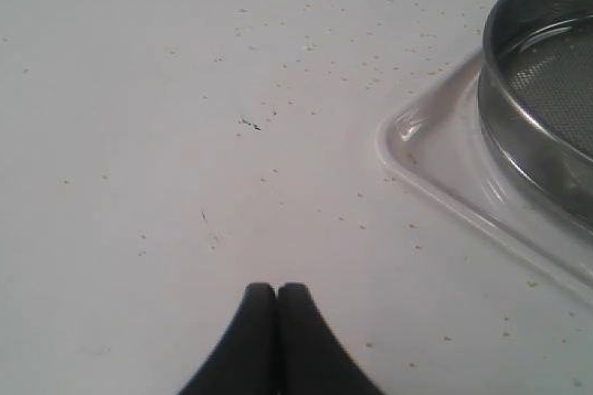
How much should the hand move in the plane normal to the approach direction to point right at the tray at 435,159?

8.9 cm to the right and 2.1 cm down

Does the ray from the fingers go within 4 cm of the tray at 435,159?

no

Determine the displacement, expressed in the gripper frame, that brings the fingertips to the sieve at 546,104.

15.6 cm to the right, 0.2 cm up and 20.5 cm forward

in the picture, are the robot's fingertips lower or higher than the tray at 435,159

lower

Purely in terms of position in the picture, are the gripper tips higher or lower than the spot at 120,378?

higher

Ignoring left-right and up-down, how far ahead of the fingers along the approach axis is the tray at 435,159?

approximately 17.8 cm

